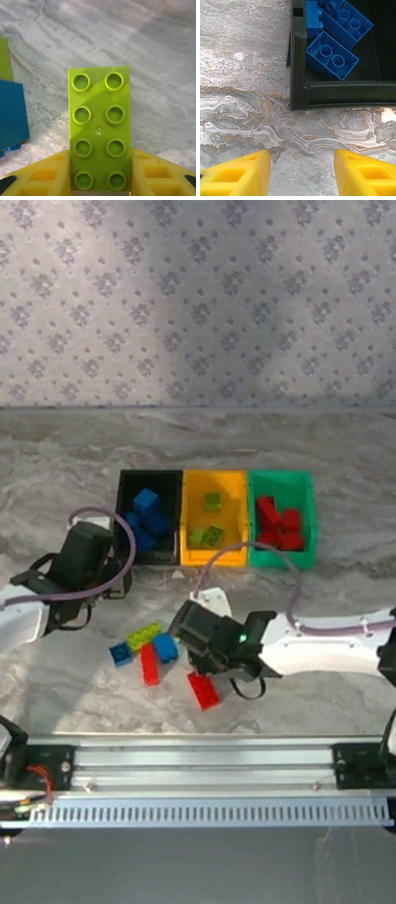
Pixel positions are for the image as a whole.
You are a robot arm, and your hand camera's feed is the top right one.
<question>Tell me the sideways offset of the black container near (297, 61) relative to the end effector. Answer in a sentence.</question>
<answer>The sideways correction needed to align the end effector with the black container near (297, 61) is 0.3 centimeters left.</answer>
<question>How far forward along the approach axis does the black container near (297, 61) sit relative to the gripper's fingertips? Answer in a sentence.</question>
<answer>Along the tool axis, the black container near (297, 61) sits beyond the tool tip by 4.2 centimeters.</answer>
